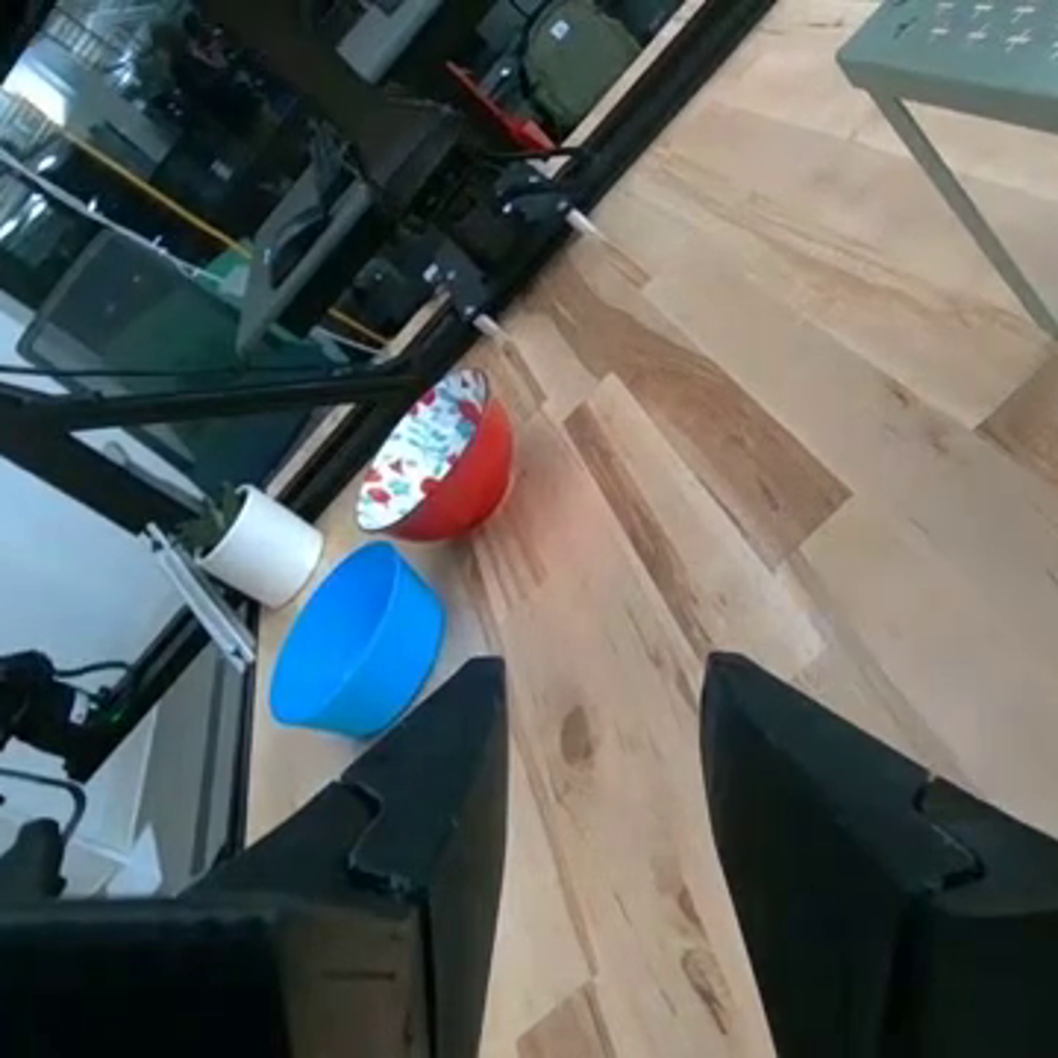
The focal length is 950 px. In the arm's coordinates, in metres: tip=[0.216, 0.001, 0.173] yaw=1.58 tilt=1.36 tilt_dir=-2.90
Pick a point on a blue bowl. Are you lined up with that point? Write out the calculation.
Blue bowl: pixel (360, 703)
Spot straight below the gripper: right of the picture
Error right in the picture: about -0.301 m
Error up in the picture: about 0.279 m
Picture right, in the arm's axes = (cos(yaw), sin(yaw)) = (cos(1.58), sin(1.58)) = (-0.009, 1.000)
Picture up, in the arm's axes = (-sin(yaw), cos(yaw)) = (-1.000, -0.009)
Move = error right * picture right + error up * picture up = -0.301 * (-0.009, 1.000) + 0.279 * (-1.000, -0.009) = (-0.276, -0.304) m
Target = tip + move = (0.216, 0.001) + (-0.276, -0.304) = (-0.060, -0.303) m
Distance to move = sqrt((-0.276)^2 + (-0.304)^2) = 0.411 m
Lined up (within 0.02 m)? 0.411 >= 0.02, so no
